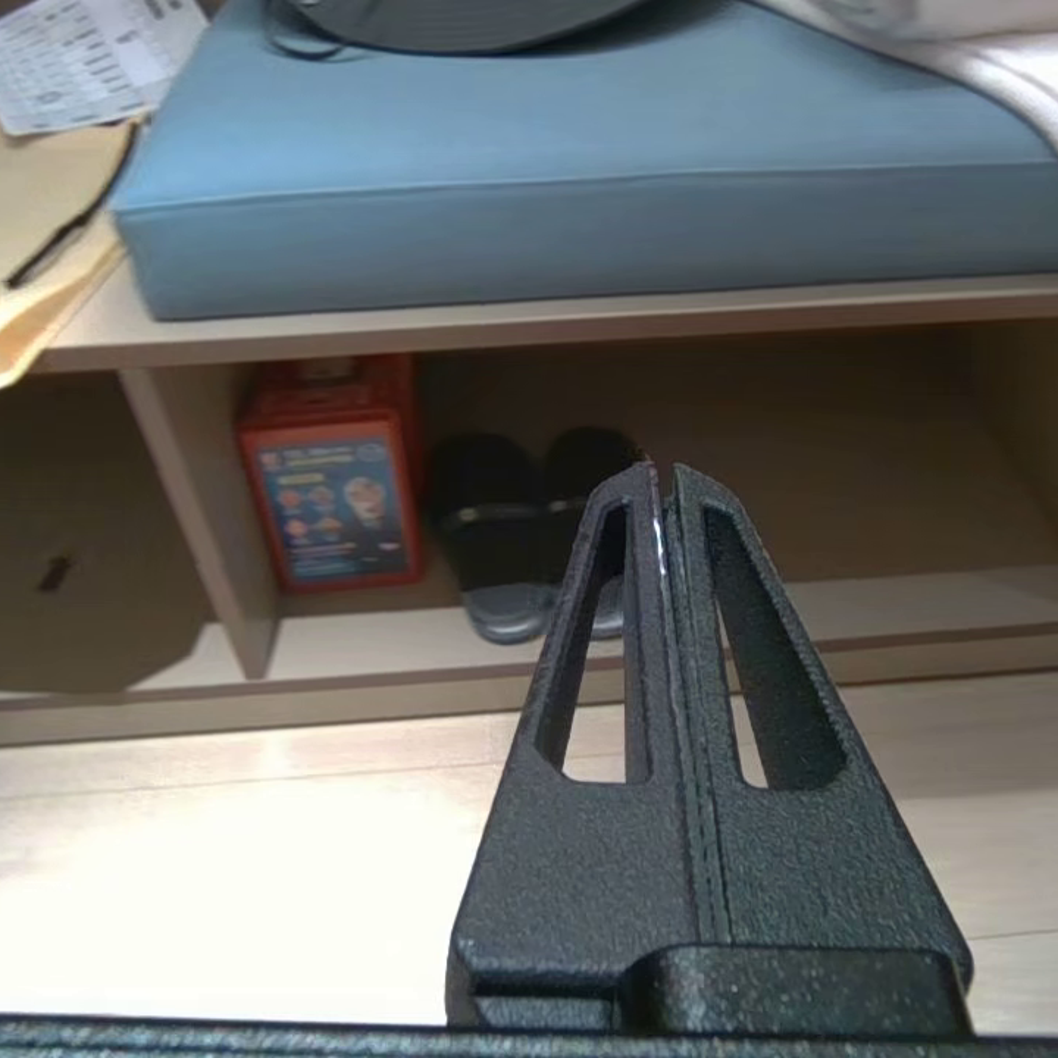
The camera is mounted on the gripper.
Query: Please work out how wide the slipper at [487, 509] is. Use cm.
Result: 9.9 cm
